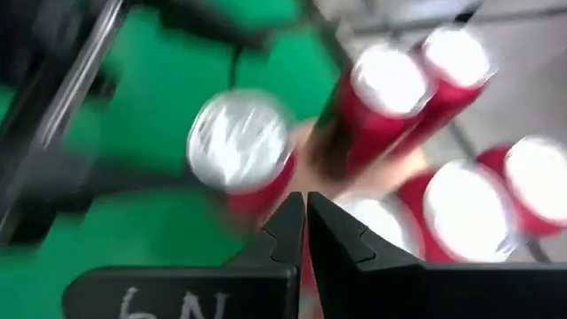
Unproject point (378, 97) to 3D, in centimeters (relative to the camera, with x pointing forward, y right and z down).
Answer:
(18.5, 6.1, -4.0)

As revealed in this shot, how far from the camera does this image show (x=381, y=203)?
15.1 centimetres

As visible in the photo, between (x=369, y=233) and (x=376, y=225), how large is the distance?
8.0cm

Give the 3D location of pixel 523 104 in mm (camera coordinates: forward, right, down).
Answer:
(1731, 1450, -331)

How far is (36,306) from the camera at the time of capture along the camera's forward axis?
24.1 centimetres

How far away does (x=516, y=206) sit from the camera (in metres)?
0.17

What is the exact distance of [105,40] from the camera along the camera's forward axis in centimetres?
13.9

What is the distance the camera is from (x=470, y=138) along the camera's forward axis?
1.54 meters

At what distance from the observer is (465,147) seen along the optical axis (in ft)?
4.95

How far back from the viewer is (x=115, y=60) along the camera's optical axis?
1.202 ft

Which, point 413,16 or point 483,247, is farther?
point 413,16

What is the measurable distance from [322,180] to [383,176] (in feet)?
0.23

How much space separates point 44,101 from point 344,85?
165 mm

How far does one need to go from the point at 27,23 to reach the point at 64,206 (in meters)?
0.07

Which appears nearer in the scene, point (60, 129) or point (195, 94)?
point (60, 129)

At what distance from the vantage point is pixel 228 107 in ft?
0.51

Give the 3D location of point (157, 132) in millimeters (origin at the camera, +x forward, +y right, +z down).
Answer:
(331, -145, -31)

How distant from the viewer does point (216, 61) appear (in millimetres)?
393

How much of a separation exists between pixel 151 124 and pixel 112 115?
4.6 cm

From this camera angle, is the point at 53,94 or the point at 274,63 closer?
the point at 53,94

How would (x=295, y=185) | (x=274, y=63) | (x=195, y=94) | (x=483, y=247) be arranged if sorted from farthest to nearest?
1. (x=274, y=63)
2. (x=195, y=94)
3. (x=295, y=185)
4. (x=483, y=247)

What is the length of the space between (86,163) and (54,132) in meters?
0.02

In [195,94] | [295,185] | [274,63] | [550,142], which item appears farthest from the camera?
[550,142]
